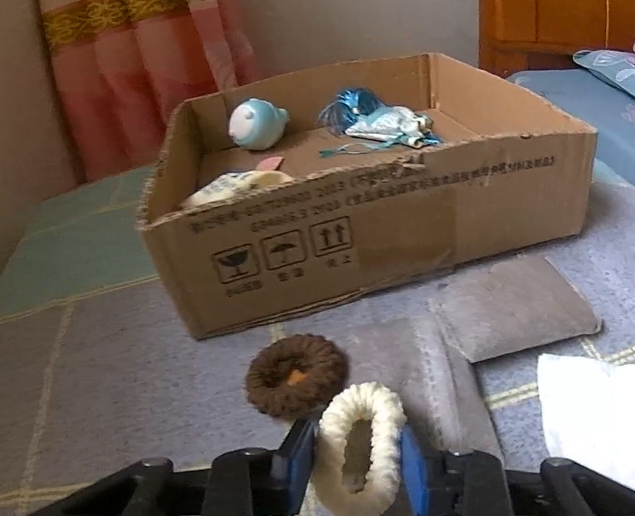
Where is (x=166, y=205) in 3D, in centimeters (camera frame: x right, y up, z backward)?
(-8.7, 3.2, -25.0)

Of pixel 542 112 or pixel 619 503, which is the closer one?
pixel 619 503

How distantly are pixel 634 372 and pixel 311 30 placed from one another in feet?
3.544

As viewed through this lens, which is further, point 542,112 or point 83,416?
point 542,112

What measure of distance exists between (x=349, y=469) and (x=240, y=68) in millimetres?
806

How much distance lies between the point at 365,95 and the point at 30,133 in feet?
1.476

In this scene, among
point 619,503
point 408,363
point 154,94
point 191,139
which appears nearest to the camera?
point 619,503

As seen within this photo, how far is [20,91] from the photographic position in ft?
1.623

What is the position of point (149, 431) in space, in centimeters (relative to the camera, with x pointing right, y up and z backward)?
(-8.5, -8.2, -20.1)

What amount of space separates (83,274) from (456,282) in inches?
10.71

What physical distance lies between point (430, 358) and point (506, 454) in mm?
54

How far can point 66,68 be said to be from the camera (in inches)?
23.40

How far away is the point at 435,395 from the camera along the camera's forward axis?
7.09 inches

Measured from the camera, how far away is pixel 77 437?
20.3cm

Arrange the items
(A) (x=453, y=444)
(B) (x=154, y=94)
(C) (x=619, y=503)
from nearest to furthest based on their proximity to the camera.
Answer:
(C) (x=619, y=503) < (A) (x=453, y=444) < (B) (x=154, y=94)

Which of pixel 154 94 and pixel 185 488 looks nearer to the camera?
pixel 185 488

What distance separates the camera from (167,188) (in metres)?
0.264

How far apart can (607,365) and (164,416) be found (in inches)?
8.72

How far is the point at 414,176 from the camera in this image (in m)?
0.215

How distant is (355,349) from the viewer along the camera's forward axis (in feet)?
0.669

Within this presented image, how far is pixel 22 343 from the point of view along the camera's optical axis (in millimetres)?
271

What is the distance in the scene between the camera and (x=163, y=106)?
67.8 centimetres

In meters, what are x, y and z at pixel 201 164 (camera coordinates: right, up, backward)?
(-0.109, 0.089, -0.411)
